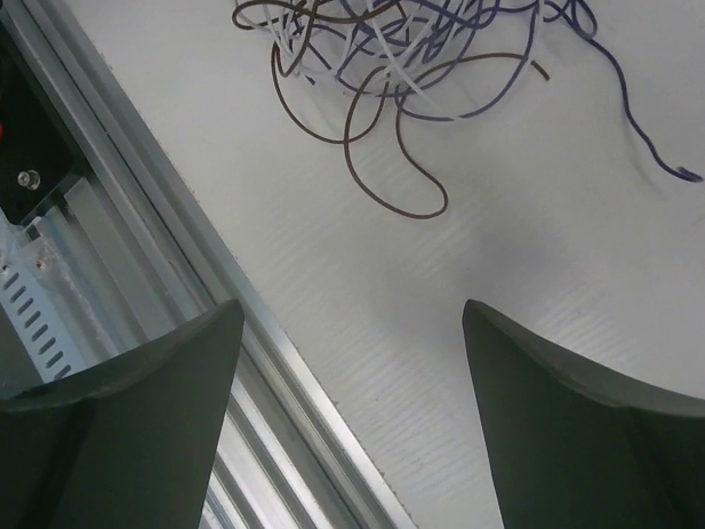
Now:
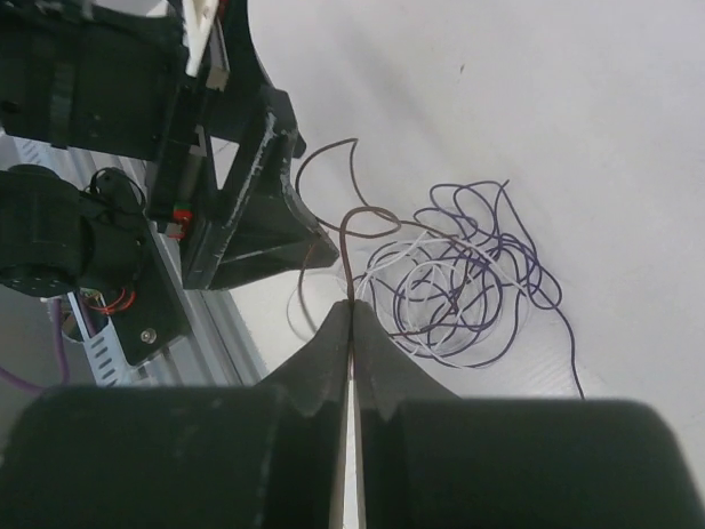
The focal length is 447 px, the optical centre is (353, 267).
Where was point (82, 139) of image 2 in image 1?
moved
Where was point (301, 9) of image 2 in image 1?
out of view
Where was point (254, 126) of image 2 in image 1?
moved
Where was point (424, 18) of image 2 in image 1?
out of view
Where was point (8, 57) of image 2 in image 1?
out of view
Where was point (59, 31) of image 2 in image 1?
out of view
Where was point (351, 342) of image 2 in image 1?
on the gripper
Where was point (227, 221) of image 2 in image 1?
out of view
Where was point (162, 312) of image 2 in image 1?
[45, 147]
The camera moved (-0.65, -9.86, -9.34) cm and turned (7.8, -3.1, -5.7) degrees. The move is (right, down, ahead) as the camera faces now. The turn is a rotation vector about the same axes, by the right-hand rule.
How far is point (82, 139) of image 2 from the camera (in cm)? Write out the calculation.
Same point in image 1: it moved, so can't triangulate
Estimated depth: about 17.7 cm
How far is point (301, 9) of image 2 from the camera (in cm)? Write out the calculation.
Same point in image 1: out of view, so can't triangulate
Estimated depth: about 43.0 cm
